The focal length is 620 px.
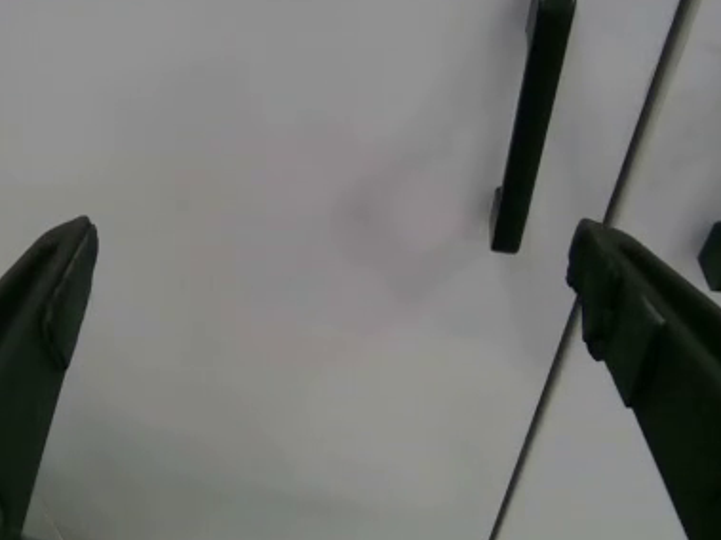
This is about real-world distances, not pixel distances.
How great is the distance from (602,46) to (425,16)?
62 mm

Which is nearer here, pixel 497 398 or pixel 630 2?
pixel 630 2

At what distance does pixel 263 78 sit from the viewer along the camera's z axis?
251 millimetres

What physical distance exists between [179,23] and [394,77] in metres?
0.089

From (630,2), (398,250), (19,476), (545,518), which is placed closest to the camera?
(19,476)

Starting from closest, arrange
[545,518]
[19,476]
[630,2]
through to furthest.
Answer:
[19,476], [630,2], [545,518]

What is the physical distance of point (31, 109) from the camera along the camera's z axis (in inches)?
10.98

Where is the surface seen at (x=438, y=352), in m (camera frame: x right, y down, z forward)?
(0.039, 0.043, 0.333)

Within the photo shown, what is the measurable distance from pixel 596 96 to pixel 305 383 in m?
0.224

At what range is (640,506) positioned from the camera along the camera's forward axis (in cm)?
37.5

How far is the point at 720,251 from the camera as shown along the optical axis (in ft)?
0.820

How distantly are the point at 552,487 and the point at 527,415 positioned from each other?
0.209 feet

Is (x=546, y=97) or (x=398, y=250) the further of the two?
(x=398, y=250)

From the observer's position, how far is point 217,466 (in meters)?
0.448

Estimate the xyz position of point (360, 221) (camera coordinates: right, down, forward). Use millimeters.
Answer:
(-1, -23, 290)

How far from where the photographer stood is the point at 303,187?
0.929ft

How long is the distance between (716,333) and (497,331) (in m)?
0.221

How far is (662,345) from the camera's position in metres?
0.100

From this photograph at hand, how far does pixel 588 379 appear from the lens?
0.320 m

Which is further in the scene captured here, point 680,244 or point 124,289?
point 124,289

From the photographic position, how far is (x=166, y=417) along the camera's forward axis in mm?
424

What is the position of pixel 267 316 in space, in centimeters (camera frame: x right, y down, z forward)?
(-5.3, 2.6, 34.2)

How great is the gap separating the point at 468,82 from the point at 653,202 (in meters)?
0.086
